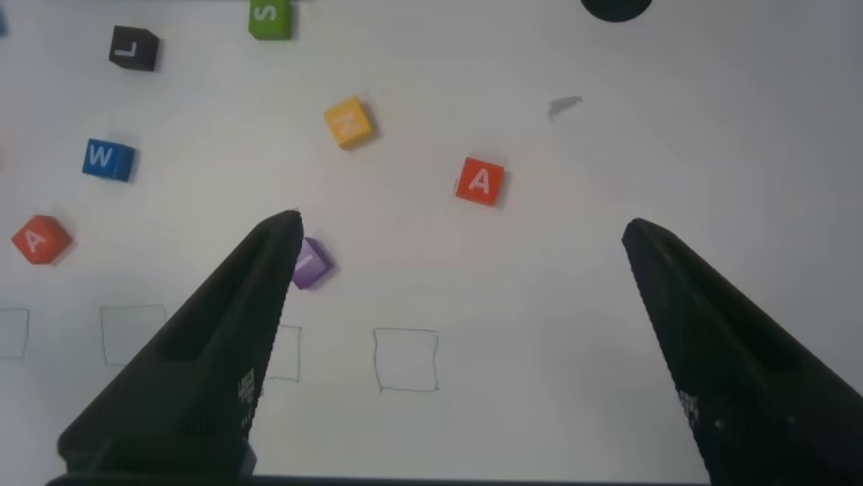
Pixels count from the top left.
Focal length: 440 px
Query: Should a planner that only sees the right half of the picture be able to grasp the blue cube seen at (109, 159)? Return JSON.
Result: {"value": "no"}
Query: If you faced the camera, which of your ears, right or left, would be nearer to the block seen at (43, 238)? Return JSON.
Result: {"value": "right"}
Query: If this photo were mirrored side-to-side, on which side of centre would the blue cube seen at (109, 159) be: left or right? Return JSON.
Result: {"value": "right"}
